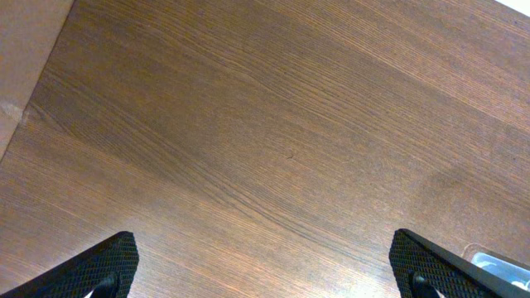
1. From the tips of the fingers, how far forward along the approach axis is the paler strip at column 24, row 50, in m?
approx. 0.290m
2. Along the approach axis only, how far from the fingertips to the container at column 497, row 261, in m?
approx. 0.199m
3. how far should the hand go to the side and up or down to be in front of the container at column 497, row 261
(Unit: m)
right 0.327m; down 0.235m
4. which direction should the robot hand go, and how much, to face the paler strip at column 24, row 50 straight on
(Unit: m)
left 0.309m; up 0.037m
